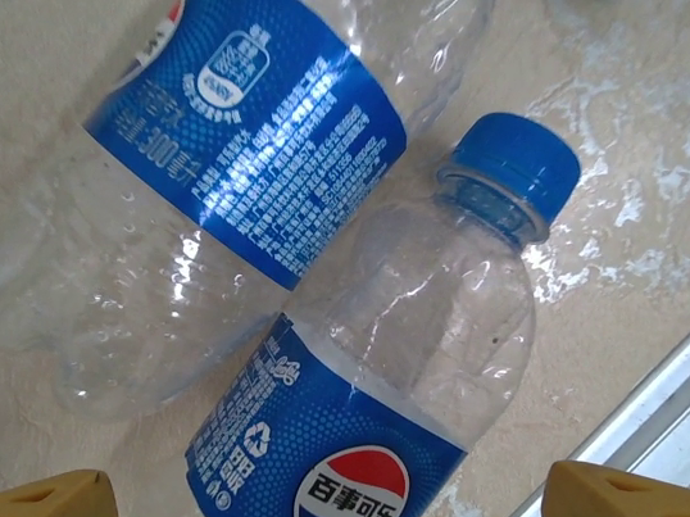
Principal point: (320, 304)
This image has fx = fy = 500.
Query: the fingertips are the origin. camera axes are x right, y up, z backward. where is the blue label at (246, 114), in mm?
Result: (-14, 68, 5)
